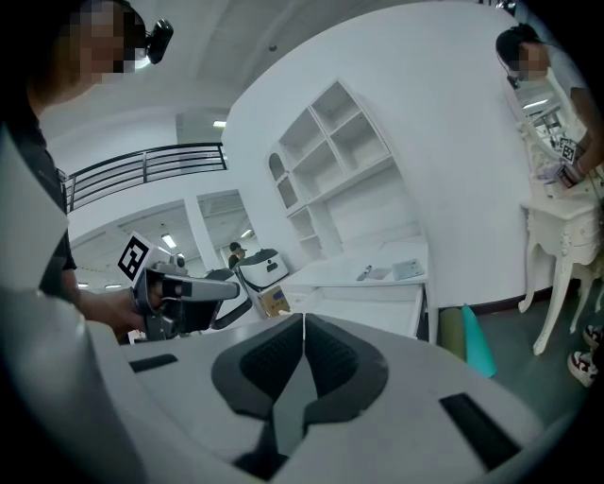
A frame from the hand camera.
Operator: Say the depth of the tube at pixel column 366, row 274. Reply in plain English.
Robot: It's roughly 0.63m from the lens.
Operator: Say the depth of point column 226, row 171. Reply in plain English.
Robot: It's roughly 2.39m from the lens.
Operator: Say the depth of point column 419, row 313. Reply in plain English.
Robot: It's roughly 0.35m from the lens.
Operator: Say the depth of point column 357, row 205. Reply in plain English.
Robot: It's roughly 1.09m from the lens.
Operator: Say the depth of point column 260, row 273. Reply in plain English.
Robot: It's roughly 1.62m from the lens.
